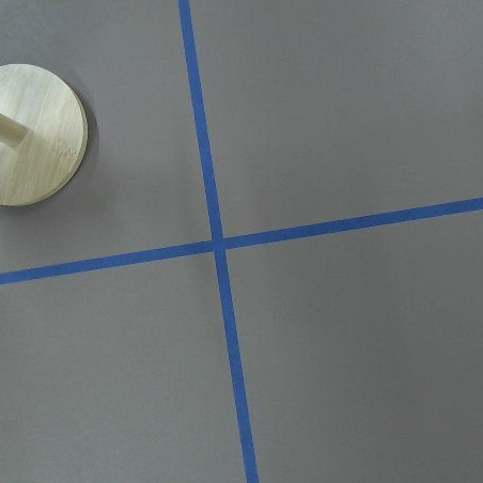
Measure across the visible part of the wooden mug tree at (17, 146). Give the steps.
Physical size ~ 12.6 cm
Edge pixels: (0, 66), (30, 202)
Apparent size = sqrt((30 - 0)**2 + (202 - 66)**2) = 139 px
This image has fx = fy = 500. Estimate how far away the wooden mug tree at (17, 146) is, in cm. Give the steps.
Depth = focal length * physical size / apparent size = 500 * 12.6 / 139 = 45.3 cm
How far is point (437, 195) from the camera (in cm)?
42.5
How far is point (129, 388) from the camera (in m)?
0.426
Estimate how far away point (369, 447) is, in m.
0.411
